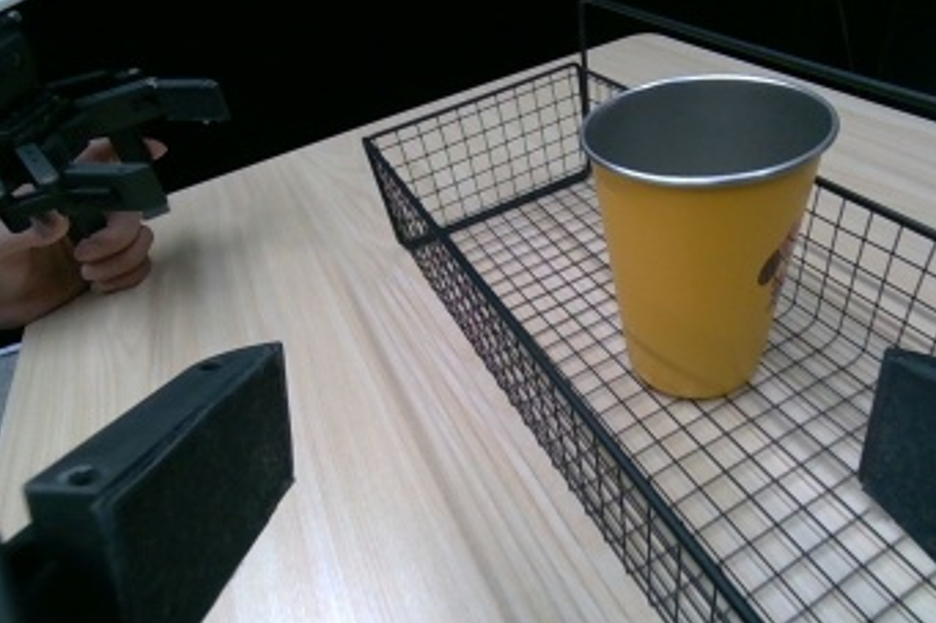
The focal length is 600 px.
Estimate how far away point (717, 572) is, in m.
0.126
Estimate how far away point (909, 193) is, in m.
0.351
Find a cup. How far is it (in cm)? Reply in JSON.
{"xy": [701, 223], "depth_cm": 18.7}
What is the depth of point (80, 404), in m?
0.325
